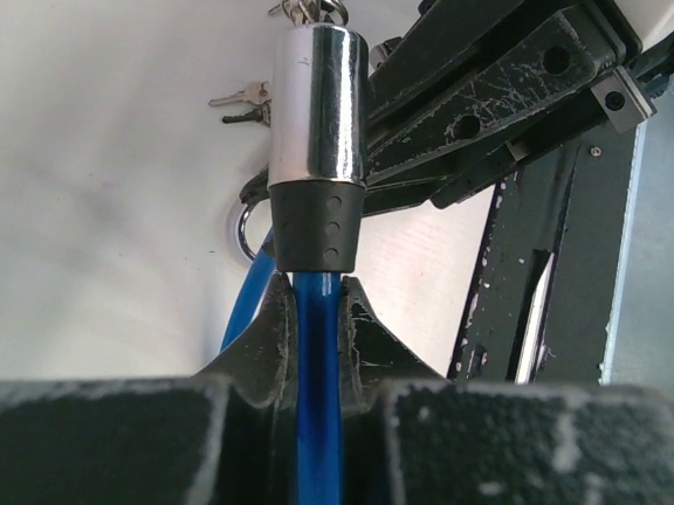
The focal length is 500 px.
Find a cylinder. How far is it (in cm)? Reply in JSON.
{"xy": [316, 184], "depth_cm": 11.7}
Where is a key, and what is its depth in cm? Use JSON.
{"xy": [254, 95], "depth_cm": 35.6}
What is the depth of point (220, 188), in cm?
33.4
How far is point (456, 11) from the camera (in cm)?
15.4
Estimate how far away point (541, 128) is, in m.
0.186
